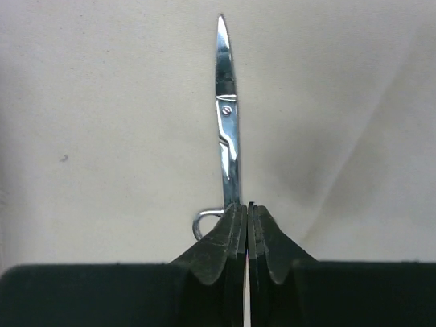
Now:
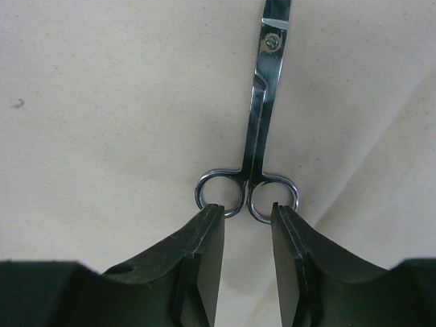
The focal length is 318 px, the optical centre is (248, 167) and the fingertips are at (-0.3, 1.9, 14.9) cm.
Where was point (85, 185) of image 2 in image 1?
[114, 216]
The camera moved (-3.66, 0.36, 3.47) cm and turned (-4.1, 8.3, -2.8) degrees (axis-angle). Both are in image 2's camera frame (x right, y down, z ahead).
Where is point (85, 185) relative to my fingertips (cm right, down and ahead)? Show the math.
Same point in image 1: (114, 216)
Lens distortion: small
Without the rotation = (114, 216) rotated by (4.1, -8.3, 2.8) degrees = (55, 188)
Disparity in x = 55 - 85 = -30 px
Pixels from centre = 55 - 248 = -193 px
Depth = (focal length × move right - pixels from centre × move ahead) / disparity = (318 × (-3.66) - (-193) × 3.47) / (-30) = (-1163.88 - (-669.71)) / (-30) = -494.17 / (-30) = 16.5 cm
Right of the camera = (x - centre x) × depth / focal length = (85 - 248) × 16.5 / 318 = -8.5 cm
Down from the camera = (y - centre y) × depth / focal length = (185 - 167) × 16.5 / 318 = 0.9 cm
From the fingertips = (right, down, depth) - fingertips = (-8.5, 0.9, 16.5) - (-0.3, 1.9, 14.9) = (-8.2, -1.0, 1.6) cm
Would the fingertips close on that exact spot? no
